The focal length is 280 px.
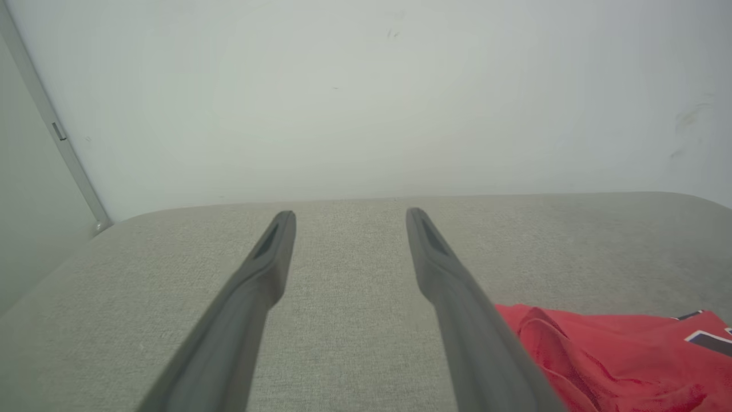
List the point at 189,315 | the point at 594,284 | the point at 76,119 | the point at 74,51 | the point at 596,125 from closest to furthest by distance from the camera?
the point at 189,315 → the point at 594,284 → the point at 74,51 → the point at 76,119 → the point at 596,125

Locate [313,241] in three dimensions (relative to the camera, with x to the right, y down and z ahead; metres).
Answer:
(-0.065, 0.057, 0.360)

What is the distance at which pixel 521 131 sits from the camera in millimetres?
601

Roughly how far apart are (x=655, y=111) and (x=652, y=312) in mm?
598

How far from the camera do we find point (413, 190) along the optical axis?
0.650 meters

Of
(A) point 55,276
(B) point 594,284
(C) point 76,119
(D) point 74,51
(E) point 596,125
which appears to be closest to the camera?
(B) point 594,284

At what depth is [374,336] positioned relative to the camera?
0.792ft

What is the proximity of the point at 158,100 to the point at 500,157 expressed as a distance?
71.2 cm

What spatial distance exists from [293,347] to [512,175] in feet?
1.996

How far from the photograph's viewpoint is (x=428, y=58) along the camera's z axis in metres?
0.519

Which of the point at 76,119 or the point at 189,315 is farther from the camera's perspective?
the point at 76,119

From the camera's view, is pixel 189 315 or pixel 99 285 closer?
pixel 189 315

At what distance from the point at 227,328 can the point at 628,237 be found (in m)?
0.488

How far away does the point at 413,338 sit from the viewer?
0.239m

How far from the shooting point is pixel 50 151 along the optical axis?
0.505 metres

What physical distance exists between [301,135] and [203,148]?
0.675ft

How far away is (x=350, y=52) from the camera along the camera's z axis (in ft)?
1.665

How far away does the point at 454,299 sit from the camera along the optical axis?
68 millimetres

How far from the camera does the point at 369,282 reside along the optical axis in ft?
0.968

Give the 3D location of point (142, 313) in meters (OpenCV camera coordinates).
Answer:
(-0.214, 0.113, 0.264)

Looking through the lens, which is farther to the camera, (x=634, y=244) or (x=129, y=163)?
(x=129, y=163)

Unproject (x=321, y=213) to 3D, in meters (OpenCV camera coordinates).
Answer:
(-0.066, 0.026, 0.435)

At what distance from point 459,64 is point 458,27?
6.4 cm
